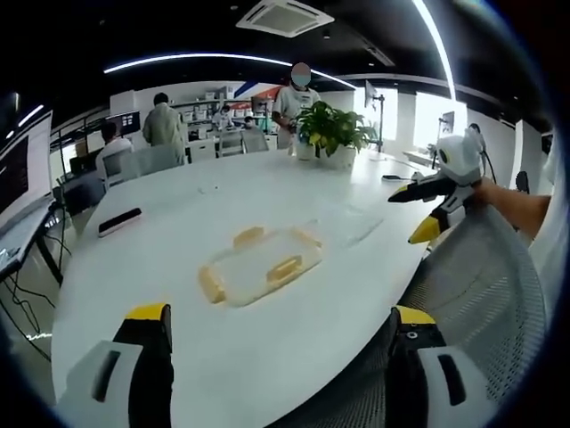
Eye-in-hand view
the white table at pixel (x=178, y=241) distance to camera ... 0.334 m
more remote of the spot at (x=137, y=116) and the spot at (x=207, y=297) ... the spot at (x=137, y=116)
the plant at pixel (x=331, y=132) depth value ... 0.776 m
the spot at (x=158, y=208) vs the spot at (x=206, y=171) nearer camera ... the spot at (x=158, y=208)
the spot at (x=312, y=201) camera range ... 0.514 m
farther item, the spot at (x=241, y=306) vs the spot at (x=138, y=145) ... the spot at (x=138, y=145)
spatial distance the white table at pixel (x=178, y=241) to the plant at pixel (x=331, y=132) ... 0.760 m
